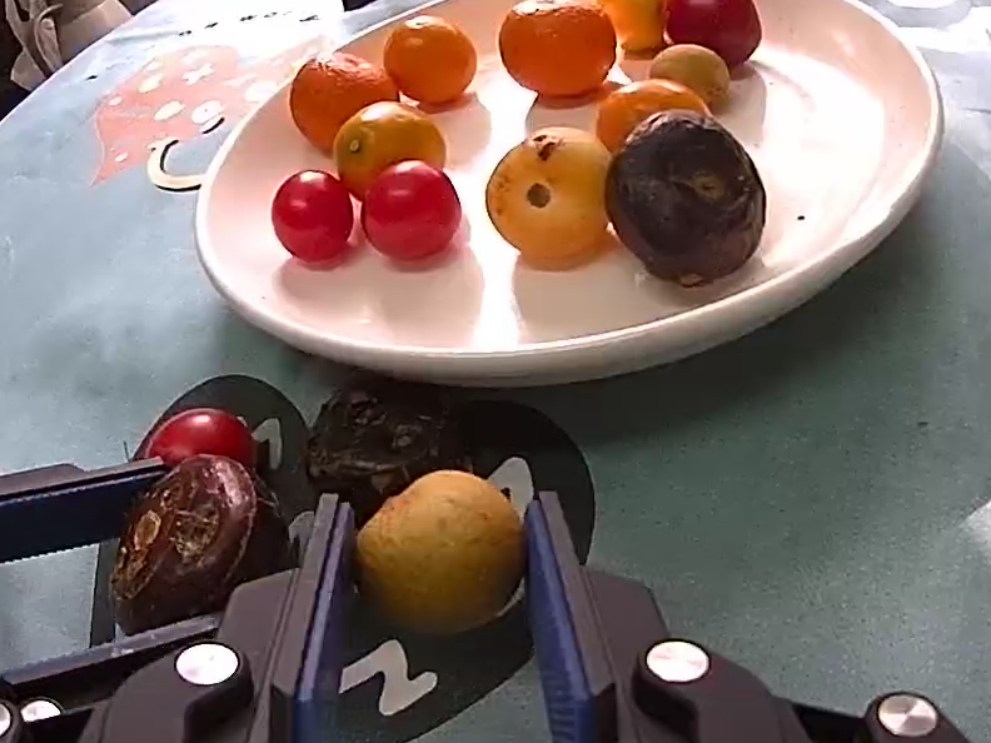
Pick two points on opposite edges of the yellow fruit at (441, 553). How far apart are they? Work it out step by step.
Actual size ≈ 2.6 cm
Edge pixels: (441, 470), (441, 636)
Size in the image = 636 - 470 = 166 px
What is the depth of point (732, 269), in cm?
18.9
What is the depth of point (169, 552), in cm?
13.4
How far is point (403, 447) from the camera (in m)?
0.182
